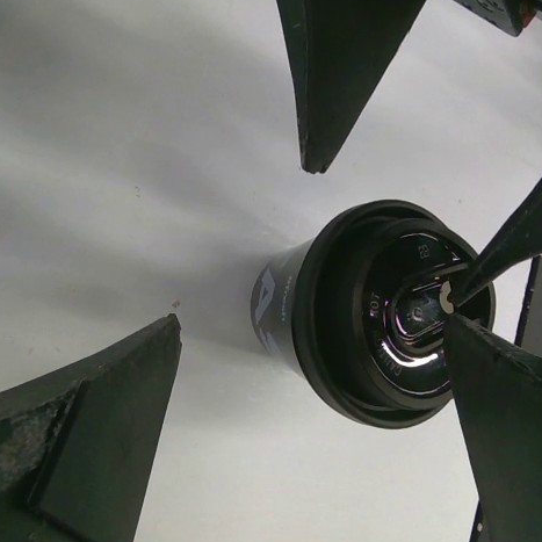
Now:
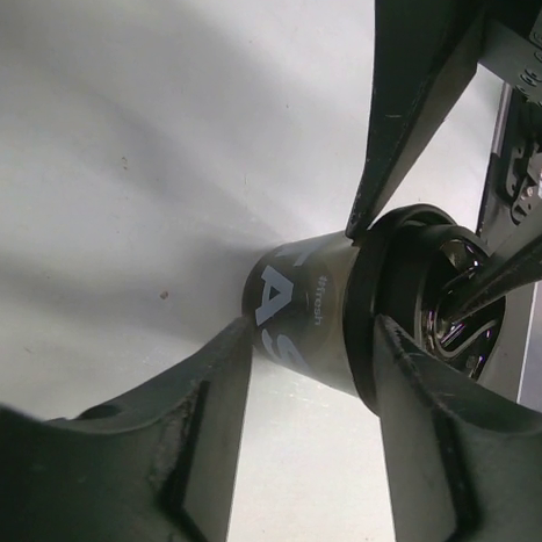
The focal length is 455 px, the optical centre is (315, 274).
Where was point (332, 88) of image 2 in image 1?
hidden
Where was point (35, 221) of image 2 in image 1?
[62, 241]
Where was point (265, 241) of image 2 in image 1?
[277, 249]
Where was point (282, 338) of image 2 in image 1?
[269, 336]
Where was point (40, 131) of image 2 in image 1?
[65, 168]
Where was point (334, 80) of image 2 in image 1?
hidden
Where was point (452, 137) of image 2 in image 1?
[501, 131]
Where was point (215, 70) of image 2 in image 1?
[221, 97]
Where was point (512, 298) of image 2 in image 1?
out of view
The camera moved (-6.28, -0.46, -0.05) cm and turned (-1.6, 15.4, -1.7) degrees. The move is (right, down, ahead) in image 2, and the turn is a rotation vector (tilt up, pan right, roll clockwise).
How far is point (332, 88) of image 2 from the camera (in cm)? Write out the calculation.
Same point in image 1: hidden, so can't triangulate
Depth ≈ 28.0 cm
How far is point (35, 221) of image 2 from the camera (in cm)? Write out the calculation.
Same point in image 1: (62, 241)
Lens distortion: small
Without the rotation = (62, 241) rotated by (1.6, -15.4, 1.7) degrees = (-131, 208)
Disparity in x = -131 − 35 = -166 px
Pixels from centre = -131 − 315 = -446 px
Depth = (focal length × move right − pixels from centre × move ahead) ÷ disparity = (455 × (-6.28) − (-446) × (-0.05)) ÷ (-166) = (-2857.4 − 22.3) ÷ (-166) = -2879.7 ÷ (-166) = 17.3 cm
